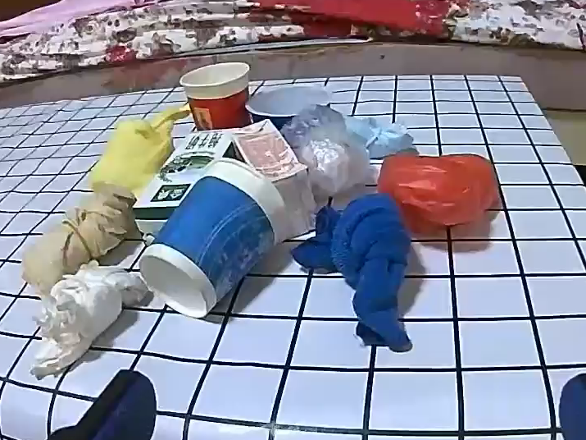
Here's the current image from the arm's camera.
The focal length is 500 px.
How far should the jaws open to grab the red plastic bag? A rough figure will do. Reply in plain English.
To fit around the red plastic bag, the fingers should spread 0.05 m.

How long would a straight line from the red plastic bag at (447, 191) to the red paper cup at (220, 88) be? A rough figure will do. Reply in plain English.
A string stretched from the red plastic bag at (447, 191) to the red paper cup at (220, 88) would measure 0.25 m.

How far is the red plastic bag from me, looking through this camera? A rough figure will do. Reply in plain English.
The red plastic bag lies at roughly 0.31 m from the camera.

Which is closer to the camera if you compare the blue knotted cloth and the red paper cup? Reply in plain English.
Weighing the blue knotted cloth against the red paper cup for camera distance, the nearer is the blue knotted cloth.

